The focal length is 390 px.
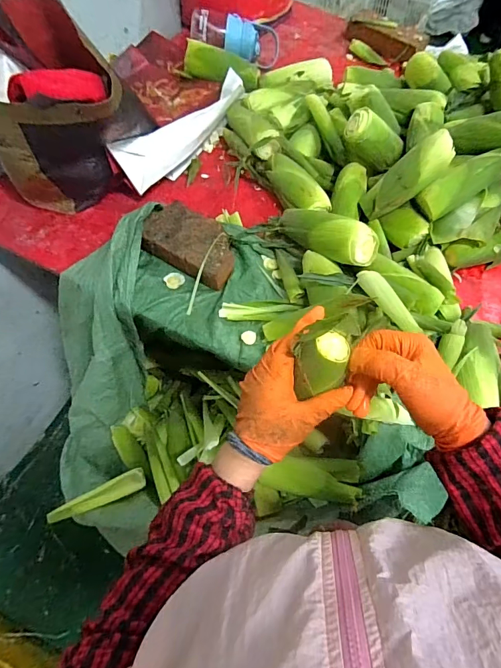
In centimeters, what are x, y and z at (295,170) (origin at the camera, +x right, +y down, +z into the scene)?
(9.4, -32.5, 77.0)

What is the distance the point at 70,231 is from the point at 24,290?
327 mm

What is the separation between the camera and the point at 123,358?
31.12 inches

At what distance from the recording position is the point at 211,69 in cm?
98.6

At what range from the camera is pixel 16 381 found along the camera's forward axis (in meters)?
1.156

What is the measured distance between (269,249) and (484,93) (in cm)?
60.3

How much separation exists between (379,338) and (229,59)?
2.995 feet

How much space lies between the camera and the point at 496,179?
2.259ft

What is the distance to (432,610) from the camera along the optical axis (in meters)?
0.216

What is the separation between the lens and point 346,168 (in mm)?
796

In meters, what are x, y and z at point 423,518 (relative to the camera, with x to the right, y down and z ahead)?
(0.278, 0.295, 0.587)

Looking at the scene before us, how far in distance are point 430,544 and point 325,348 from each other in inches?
6.89

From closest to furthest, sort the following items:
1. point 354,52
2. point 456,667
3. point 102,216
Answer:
point 456,667 < point 102,216 < point 354,52

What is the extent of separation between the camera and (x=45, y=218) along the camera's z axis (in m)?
0.816

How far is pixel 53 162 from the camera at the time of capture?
0.714 metres

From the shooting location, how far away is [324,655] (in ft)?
0.681

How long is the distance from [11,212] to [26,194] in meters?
0.067

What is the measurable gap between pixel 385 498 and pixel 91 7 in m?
1.173

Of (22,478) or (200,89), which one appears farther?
(22,478)

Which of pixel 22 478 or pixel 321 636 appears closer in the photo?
pixel 321 636

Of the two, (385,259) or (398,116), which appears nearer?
(385,259)

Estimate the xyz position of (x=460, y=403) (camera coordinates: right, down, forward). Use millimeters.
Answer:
(181, 59, 314)

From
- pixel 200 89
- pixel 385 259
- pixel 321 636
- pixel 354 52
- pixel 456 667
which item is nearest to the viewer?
pixel 456 667
